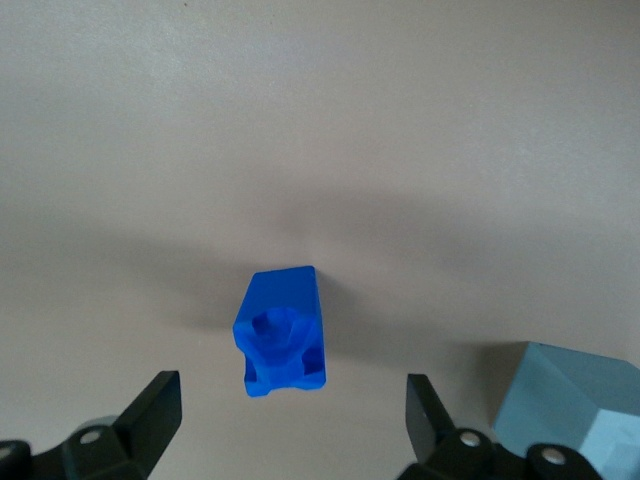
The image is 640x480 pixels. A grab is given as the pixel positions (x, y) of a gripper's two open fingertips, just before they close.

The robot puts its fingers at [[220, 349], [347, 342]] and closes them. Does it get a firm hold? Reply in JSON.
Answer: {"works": true}

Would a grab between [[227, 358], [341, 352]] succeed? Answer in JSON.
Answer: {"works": true}

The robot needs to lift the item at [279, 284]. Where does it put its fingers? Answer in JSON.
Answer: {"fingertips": [[224, 349], [341, 332]]}

